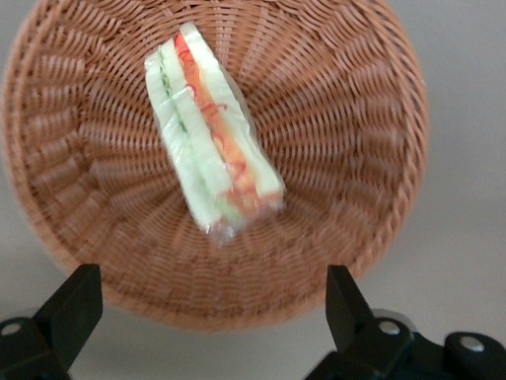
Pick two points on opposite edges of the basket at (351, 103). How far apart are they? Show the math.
Physical size ≈ 28.6 cm
Edges: (43, 240), (384, 1)
Size in the image = sqrt((384 - 43)^2 + (240 - 1)^2) = 416 px
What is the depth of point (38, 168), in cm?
27.7
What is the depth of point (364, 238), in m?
0.287
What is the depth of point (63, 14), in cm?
24.4
